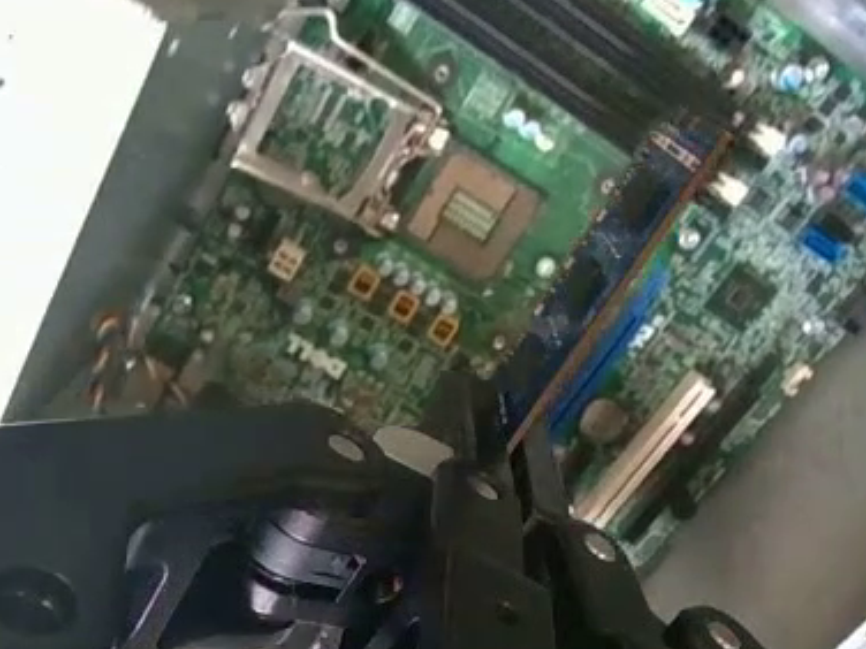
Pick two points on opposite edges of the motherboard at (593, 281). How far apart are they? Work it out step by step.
Real span ≈ 25.0 cm
Edges: (245, 79), (792, 397)
Span in pixels = √((792 − 245)² + (397 − 79)²) = 633 px
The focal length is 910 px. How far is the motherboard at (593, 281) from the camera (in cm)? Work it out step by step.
Distance from the camera = focal length × real span / span in pixels = 910 × 25.0 / 633 = 35.9 cm
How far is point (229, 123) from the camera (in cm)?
31.1
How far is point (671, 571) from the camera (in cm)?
41.3
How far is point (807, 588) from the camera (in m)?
0.330
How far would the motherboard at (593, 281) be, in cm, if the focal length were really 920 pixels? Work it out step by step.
Distance from the camera = focal length × real span / span in pixels = 920 × 25.0 / 633 = 36.3 cm
